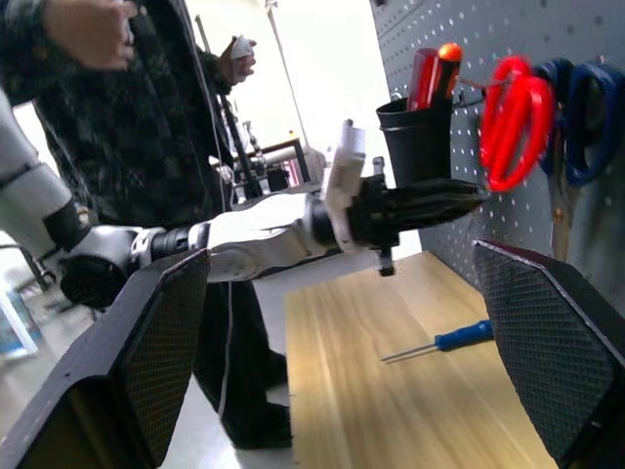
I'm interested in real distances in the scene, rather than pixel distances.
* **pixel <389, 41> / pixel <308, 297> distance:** 45.3 cm
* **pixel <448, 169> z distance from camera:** 42.3 cm
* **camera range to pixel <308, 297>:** 69.1 cm
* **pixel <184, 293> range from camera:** 8.2 cm
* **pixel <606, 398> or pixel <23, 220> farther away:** pixel <23, 220>
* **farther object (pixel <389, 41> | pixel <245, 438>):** pixel <245, 438>
